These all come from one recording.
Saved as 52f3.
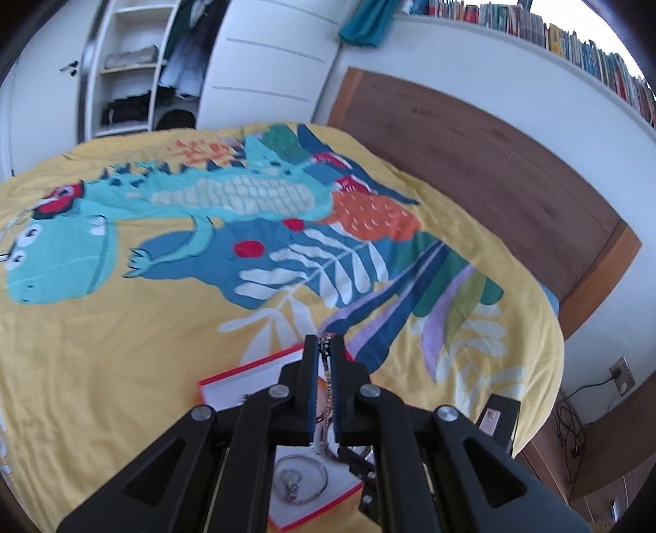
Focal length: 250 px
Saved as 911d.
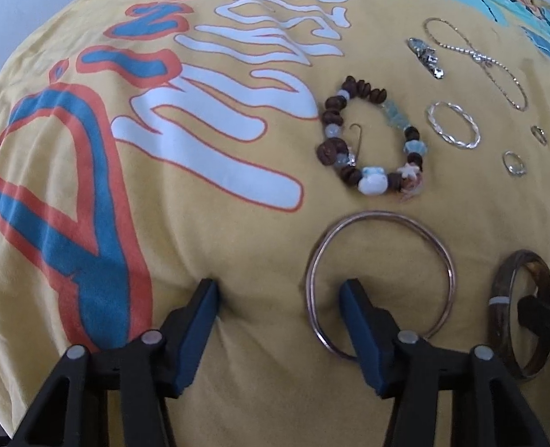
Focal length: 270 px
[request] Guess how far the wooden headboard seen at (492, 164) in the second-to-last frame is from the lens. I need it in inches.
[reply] 26.7
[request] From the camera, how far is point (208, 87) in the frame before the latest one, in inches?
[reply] 37.6
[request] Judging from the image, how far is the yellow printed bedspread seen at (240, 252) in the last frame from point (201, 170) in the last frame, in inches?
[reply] 1.6
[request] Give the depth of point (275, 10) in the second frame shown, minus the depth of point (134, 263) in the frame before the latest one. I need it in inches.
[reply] -6.8
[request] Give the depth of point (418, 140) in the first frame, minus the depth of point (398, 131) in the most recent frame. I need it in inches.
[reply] 29.9
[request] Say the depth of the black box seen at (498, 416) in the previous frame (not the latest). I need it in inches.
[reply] 4.7
